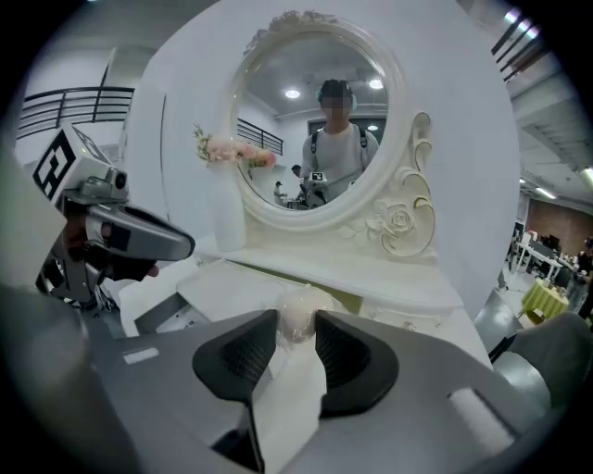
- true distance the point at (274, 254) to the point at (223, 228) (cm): 16
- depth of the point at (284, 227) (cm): 37
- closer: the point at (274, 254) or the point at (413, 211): point at (413, 211)
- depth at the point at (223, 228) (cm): 35
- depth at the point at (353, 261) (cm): 30
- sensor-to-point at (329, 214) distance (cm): 31
